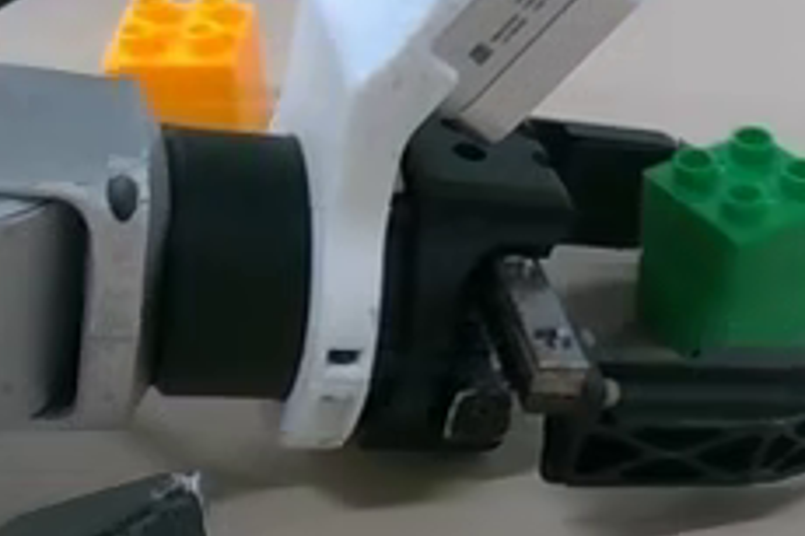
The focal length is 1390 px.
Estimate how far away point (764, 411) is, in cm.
24.3
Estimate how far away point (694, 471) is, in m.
0.246
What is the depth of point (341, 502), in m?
0.257
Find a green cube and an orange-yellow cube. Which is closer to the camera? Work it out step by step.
Green cube: at (743, 260), depth ≈ 26.6 cm
Orange-yellow cube: at (190, 57), depth ≈ 31.2 cm
Depths: 26.6 < 31.2
Closer: green cube
